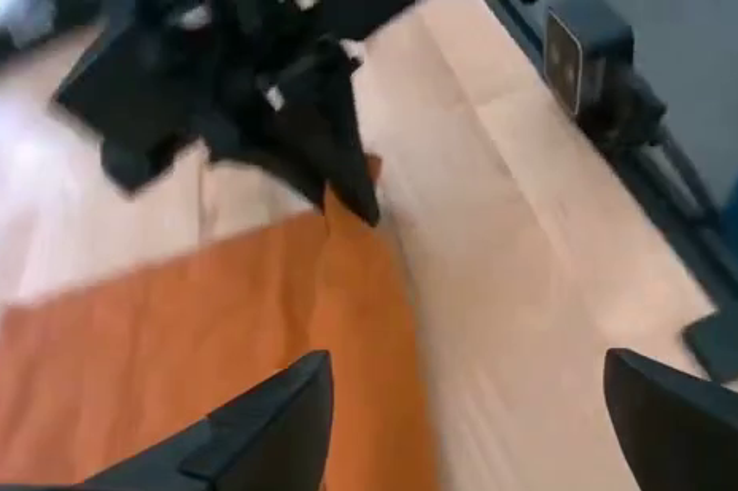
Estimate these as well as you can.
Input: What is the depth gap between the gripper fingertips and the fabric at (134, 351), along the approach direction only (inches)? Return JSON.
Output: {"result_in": 6.2}
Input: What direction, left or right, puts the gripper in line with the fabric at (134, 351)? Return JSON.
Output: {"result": "left"}
